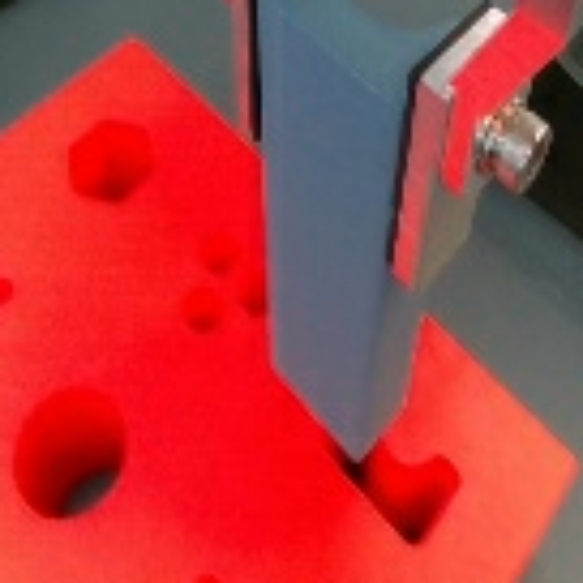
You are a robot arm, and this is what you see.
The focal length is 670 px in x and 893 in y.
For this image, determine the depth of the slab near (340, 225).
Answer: Close to 13.9 cm.
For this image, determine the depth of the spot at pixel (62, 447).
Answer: Close to 23.6 cm.
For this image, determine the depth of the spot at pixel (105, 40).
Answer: Close to 37.5 cm.
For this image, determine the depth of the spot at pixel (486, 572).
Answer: Close to 19.8 cm.
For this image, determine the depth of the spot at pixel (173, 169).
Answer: Close to 26.6 cm.
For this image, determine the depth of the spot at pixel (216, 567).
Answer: Close to 19.6 cm.
